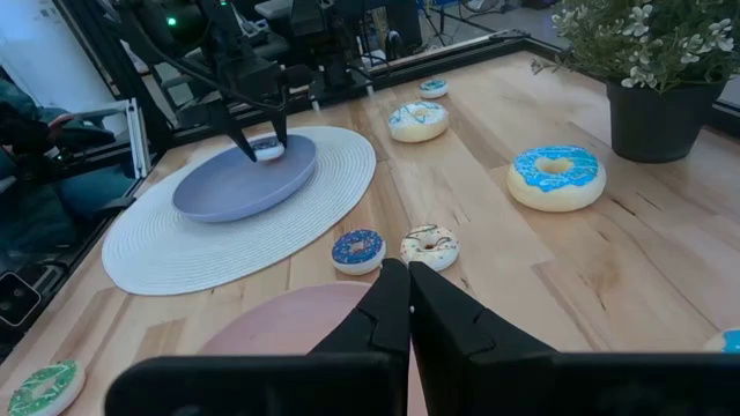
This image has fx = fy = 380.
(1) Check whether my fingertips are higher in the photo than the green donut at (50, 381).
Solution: Yes
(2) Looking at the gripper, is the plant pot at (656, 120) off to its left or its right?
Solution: Right
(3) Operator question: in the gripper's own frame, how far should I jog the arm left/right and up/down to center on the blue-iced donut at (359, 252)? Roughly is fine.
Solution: Left 2 centimetres; down 9 centimetres
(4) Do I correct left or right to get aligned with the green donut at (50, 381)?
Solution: Left
